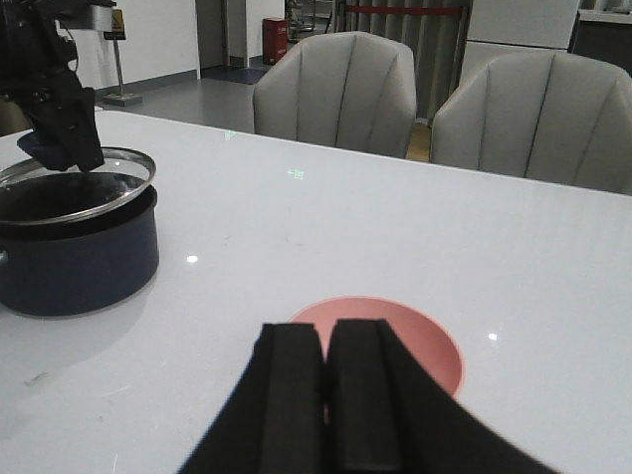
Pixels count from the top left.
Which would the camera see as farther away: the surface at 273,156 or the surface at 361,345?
the surface at 273,156
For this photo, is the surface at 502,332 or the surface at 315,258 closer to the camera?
the surface at 502,332
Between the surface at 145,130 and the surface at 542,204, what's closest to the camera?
the surface at 542,204
